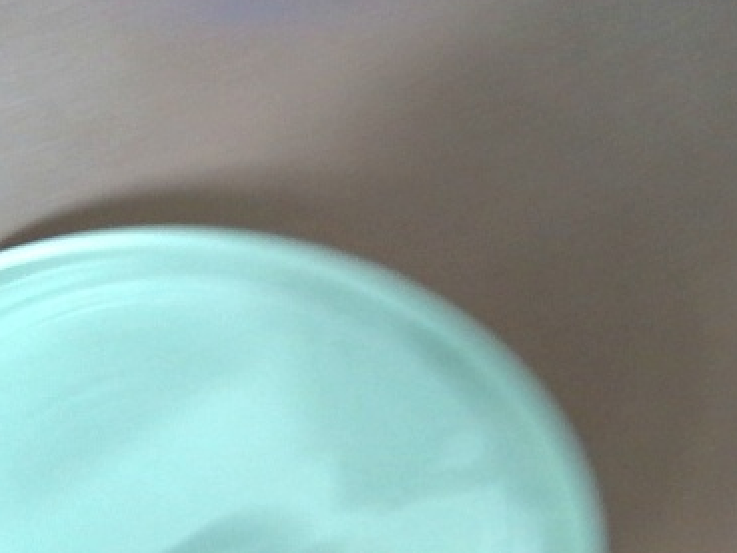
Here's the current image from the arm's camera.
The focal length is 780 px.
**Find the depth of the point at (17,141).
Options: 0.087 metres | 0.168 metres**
0.168 metres

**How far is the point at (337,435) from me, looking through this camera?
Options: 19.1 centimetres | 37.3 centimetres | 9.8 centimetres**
19.1 centimetres

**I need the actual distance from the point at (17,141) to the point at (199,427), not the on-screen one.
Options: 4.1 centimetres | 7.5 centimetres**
7.5 centimetres

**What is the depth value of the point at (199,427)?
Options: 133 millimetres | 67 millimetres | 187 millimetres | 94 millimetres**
187 millimetres

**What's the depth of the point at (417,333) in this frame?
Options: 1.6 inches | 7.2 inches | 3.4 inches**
7.2 inches

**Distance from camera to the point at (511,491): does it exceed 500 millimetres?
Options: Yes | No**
No

